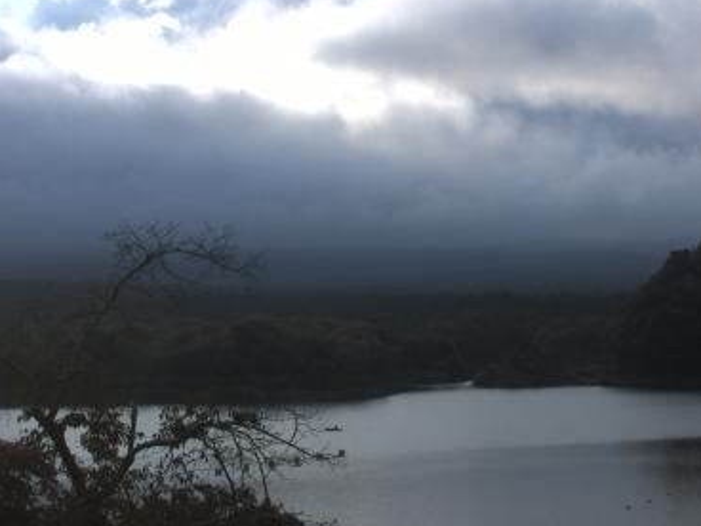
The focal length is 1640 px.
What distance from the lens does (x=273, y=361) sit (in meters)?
49.1

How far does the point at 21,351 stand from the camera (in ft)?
34.8

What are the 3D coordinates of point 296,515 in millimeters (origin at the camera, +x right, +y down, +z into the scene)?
(-430, 2001, 13018)

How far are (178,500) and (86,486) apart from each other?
851mm

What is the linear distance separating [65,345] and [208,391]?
13.5 feet

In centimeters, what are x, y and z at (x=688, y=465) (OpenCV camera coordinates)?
(1015, 609, 4919)

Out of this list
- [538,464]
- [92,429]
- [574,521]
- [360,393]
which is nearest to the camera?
[92,429]

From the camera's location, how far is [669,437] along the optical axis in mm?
57905

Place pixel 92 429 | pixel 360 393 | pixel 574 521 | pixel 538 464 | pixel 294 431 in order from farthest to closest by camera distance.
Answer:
1. pixel 360 393
2. pixel 538 464
3. pixel 574 521
4. pixel 92 429
5. pixel 294 431

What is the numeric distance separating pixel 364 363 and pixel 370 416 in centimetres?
461

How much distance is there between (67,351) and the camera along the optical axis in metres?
10.4

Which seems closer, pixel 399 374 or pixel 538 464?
pixel 538 464

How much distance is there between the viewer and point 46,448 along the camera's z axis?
11.9m

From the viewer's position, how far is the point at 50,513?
11402 mm

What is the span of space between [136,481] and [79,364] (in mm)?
818

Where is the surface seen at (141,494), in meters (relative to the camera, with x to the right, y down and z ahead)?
(-1.30, 1.45, 10.26)

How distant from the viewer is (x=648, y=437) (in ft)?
191

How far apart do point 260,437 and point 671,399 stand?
2600 inches

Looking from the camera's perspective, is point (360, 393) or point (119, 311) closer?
point (119, 311)

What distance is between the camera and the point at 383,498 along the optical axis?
1653 inches

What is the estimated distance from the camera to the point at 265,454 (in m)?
9.27

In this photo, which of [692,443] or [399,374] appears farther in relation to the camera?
[399,374]

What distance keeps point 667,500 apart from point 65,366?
34645 mm
